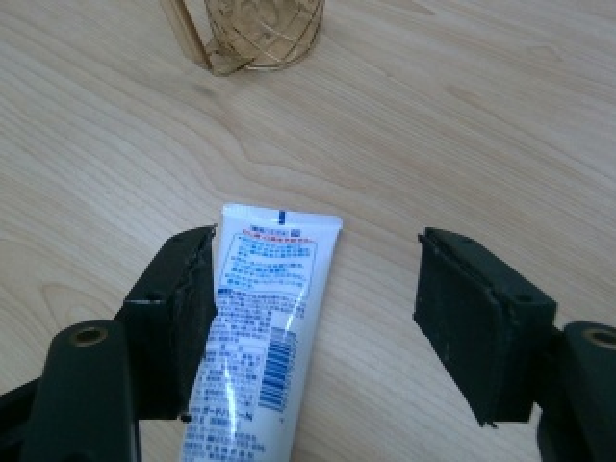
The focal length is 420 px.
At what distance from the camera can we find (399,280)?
209mm

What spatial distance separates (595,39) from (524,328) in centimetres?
28.8

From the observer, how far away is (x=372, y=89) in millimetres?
257

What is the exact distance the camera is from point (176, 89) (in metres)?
0.26

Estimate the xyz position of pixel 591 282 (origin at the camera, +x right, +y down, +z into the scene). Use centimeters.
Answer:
(13.7, 2.5, 21.1)

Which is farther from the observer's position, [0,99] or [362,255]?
[0,99]

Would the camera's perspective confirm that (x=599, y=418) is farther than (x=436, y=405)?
No

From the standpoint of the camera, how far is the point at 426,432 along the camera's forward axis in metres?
0.18

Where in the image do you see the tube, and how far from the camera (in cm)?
[258, 328], 17.1 cm

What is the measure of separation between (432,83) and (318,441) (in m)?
0.21

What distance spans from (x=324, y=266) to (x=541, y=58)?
199 mm

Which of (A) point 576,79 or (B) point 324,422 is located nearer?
(B) point 324,422

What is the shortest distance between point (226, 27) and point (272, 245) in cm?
13.7

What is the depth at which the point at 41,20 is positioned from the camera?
0.919 ft

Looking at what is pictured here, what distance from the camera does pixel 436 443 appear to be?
0.18m

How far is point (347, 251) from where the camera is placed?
0.21 meters

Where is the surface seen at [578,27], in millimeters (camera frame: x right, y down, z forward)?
(174, -131, 280)

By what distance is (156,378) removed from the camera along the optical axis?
7.0cm
